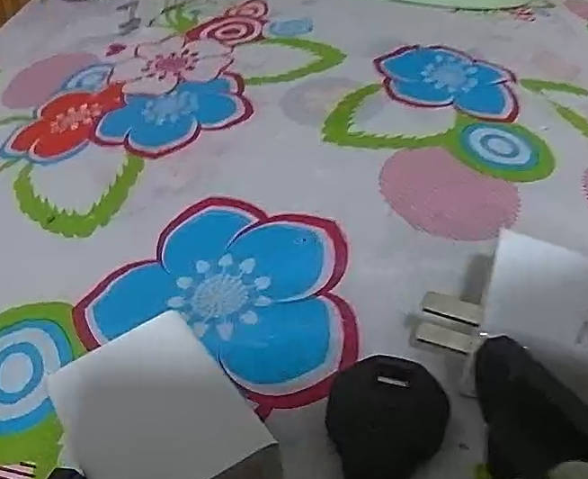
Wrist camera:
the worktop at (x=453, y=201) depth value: 7.7 inches
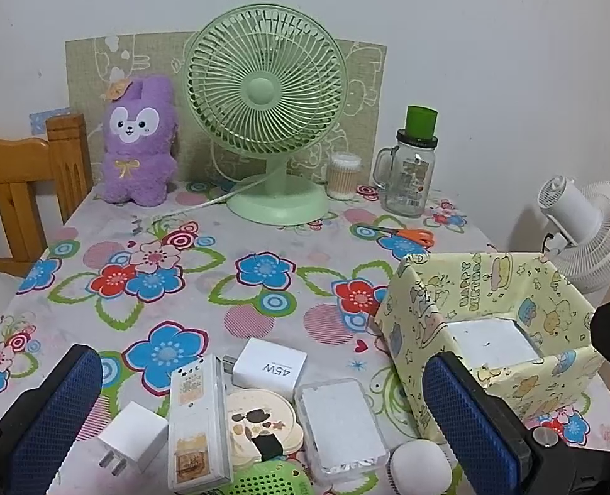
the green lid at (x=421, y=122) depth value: 23.1 inches
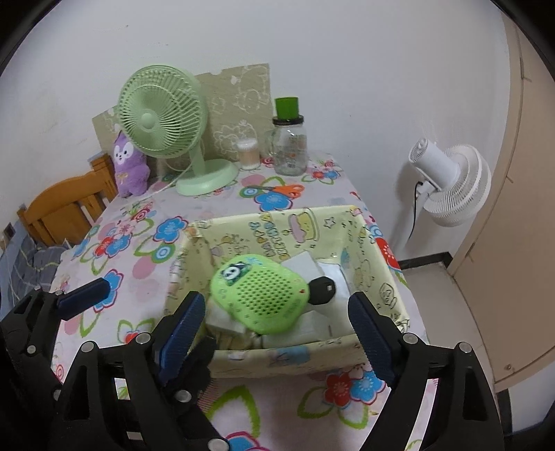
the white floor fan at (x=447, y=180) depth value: 18.0 inches
